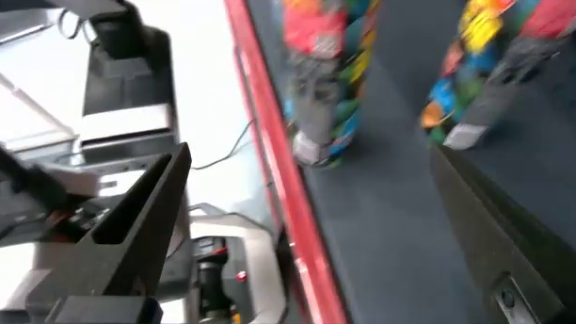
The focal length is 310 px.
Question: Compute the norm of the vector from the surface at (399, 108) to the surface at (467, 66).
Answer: Roughly 11.6 centimetres

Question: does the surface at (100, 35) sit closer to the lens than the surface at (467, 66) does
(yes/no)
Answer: No

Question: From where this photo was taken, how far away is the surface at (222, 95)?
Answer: Roughly 156.2 centimetres

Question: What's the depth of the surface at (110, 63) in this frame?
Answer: Roughly 53.4 centimetres

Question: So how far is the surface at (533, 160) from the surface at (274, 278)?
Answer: Roughly 76.6 centimetres

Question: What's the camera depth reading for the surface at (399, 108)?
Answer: Roughly 35.8 centimetres

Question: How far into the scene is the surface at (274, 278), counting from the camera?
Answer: Roughly 92.8 centimetres

